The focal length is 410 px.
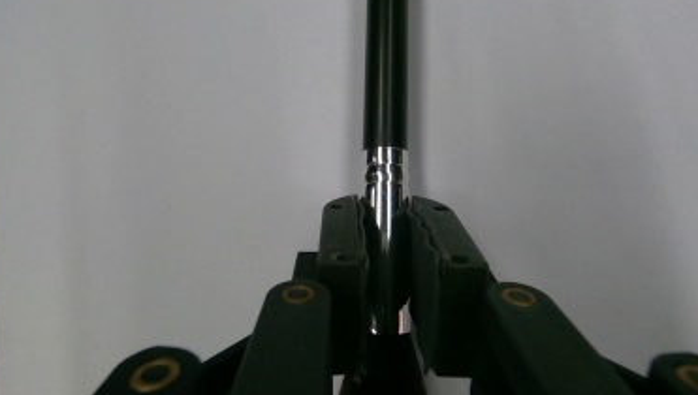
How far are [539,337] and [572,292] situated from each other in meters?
0.062

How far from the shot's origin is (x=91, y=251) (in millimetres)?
120

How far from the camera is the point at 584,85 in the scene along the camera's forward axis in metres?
0.124

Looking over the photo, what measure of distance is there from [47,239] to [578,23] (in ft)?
0.578

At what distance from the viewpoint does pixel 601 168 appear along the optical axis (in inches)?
4.67

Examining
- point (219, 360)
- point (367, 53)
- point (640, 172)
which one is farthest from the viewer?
point (640, 172)

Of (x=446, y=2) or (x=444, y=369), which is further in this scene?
(x=446, y=2)

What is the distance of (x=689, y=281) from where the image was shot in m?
0.112

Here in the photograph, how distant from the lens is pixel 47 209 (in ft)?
0.405

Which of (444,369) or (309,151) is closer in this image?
(444,369)

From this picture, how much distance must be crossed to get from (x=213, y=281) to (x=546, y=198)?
99 millimetres

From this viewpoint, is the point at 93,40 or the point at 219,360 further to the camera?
the point at 93,40

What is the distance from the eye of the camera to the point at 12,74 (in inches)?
5.22

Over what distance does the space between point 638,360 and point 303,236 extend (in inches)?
3.76

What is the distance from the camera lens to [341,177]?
118 millimetres

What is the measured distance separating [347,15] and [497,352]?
109 millimetres

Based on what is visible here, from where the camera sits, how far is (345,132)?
4.88 inches

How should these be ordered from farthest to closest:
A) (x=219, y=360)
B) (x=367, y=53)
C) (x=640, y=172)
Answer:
(x=640, y=172) → (x=367, y=53) → (x=219, y=360)

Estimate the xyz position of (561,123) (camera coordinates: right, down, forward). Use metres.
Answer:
(0.063, -0.022, 0.122)

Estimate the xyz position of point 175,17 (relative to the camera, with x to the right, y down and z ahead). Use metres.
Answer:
(-0.057, -0.059, 0.134)

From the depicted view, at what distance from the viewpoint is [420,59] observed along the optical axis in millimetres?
127

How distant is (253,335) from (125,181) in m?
0.087

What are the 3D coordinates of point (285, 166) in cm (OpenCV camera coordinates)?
(-1.9, -0.9, 12.2)
